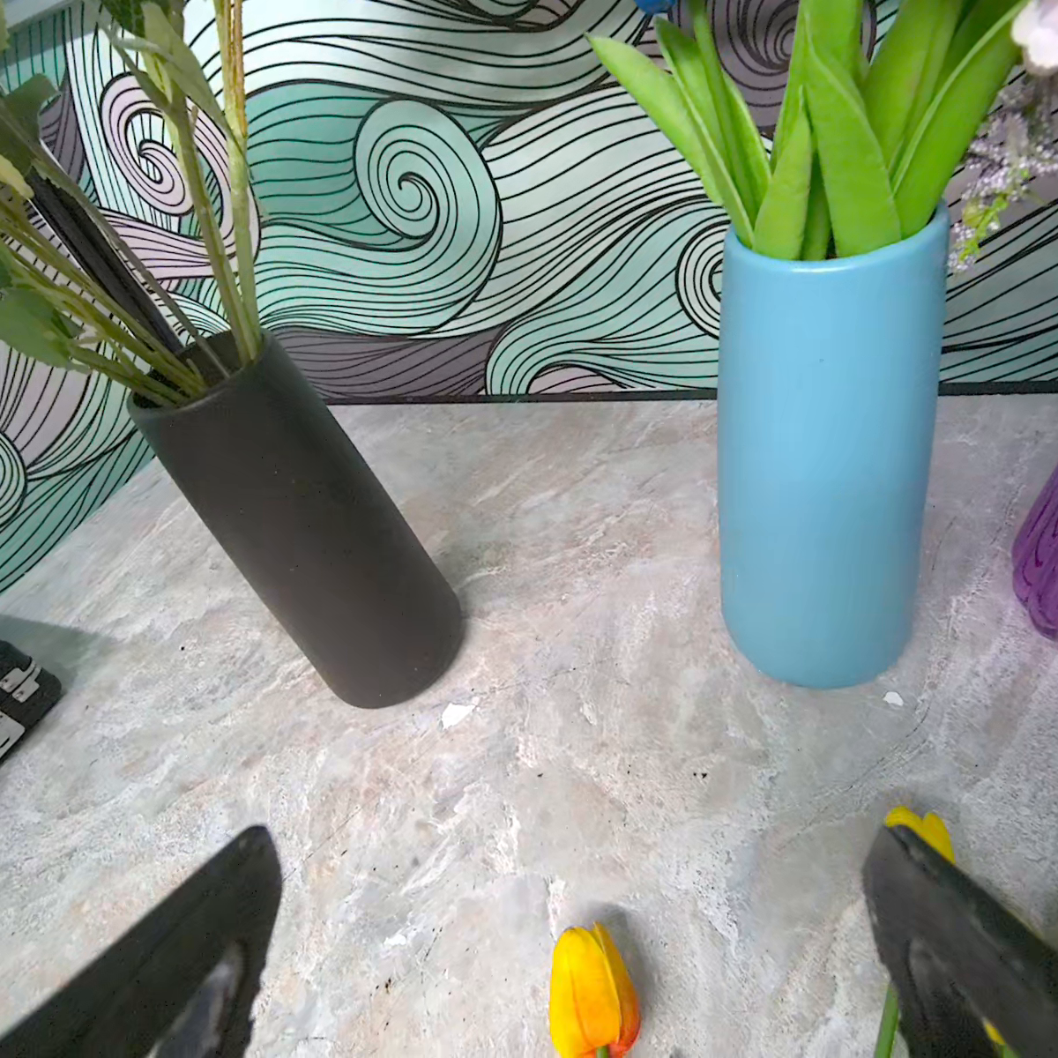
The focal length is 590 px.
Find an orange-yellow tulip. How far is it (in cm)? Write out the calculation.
Location: (590, 994)
Edge pixels: (549, 990), (635, 990)
Span in the image = 635 - 549 = 86 px
Physical span ≈ 3.4 cm
Distance from the camera = focal length * physical span / span in the image = 590 * 3.4 / 86 = 23.3 cm
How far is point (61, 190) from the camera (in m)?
0.244
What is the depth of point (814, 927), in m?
0.254
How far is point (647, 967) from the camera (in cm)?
25.9
